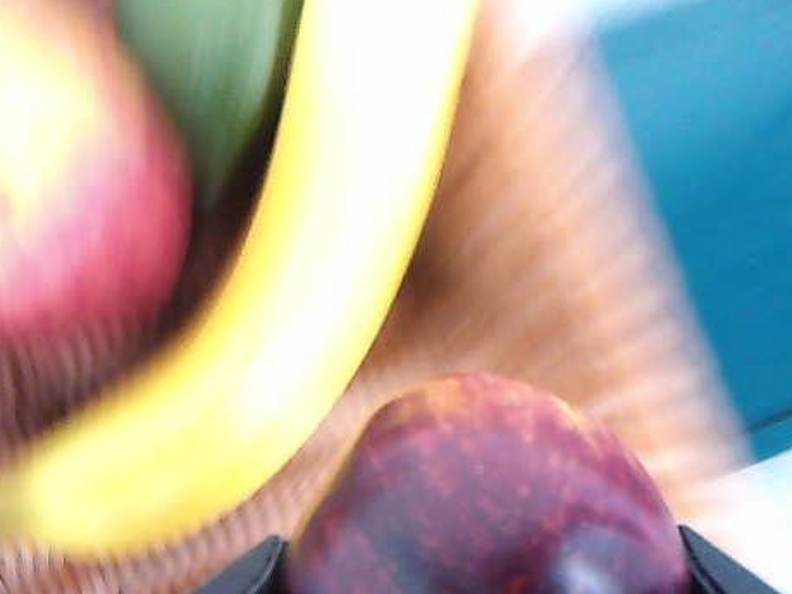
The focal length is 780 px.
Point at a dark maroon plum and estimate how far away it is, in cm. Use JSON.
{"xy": [488, 589], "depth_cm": 9.2}
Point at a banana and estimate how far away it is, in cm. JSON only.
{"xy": [169, 450], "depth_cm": 19.1}
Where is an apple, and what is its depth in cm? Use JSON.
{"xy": [54, 202], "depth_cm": 17.5}
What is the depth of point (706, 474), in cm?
20.1
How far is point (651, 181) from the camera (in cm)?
26.6
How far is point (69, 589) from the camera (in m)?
0.22
